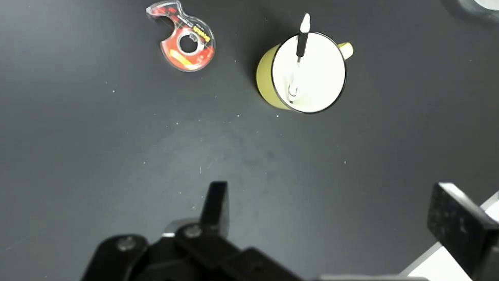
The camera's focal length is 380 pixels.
Starting a slow upward pan at the bottom of the picture, which would a viewer see before the other: the red tape dispenser or the mug? Answer: The mug
Sweeping the gripper from the image's left edge toward its right edge, which object does it meet first, the red tape dispenser or the mug? Answer: The red tape dispenser
Moving the center of a region of interest from the red tape dispenser over to the mug, is the horizontal move to the left or right? Answer: Right
